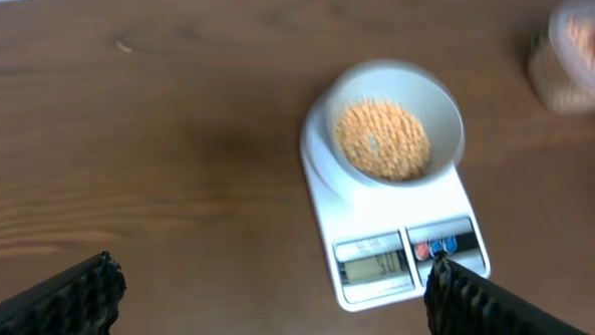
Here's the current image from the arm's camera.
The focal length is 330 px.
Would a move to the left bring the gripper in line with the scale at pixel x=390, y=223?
Nope
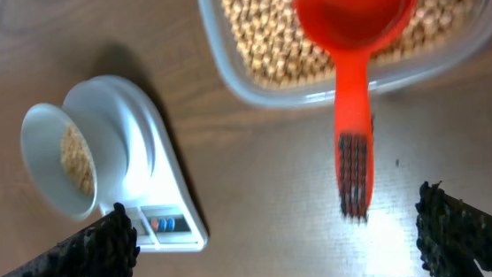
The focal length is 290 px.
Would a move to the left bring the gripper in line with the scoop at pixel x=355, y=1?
Nope
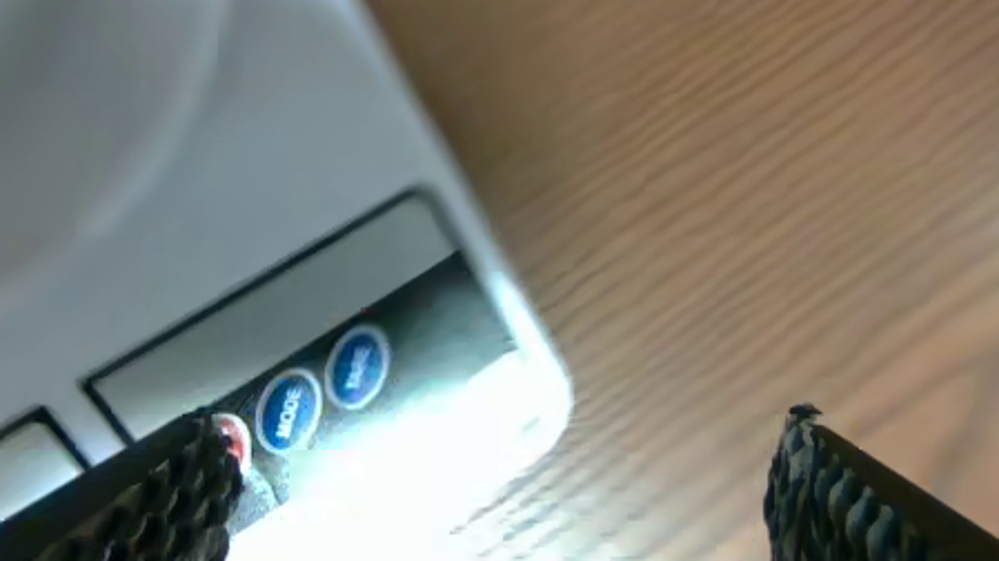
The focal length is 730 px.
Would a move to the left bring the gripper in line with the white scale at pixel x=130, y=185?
Yep
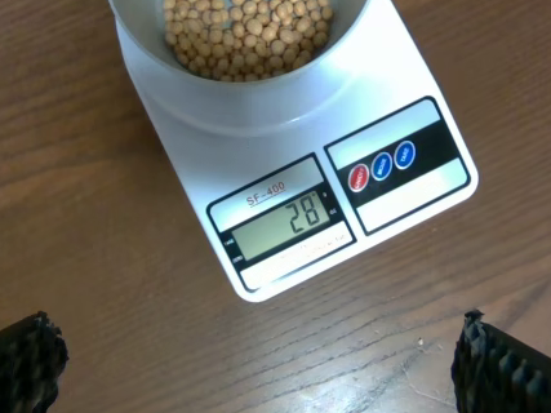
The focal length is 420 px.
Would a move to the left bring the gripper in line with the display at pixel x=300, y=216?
Nope
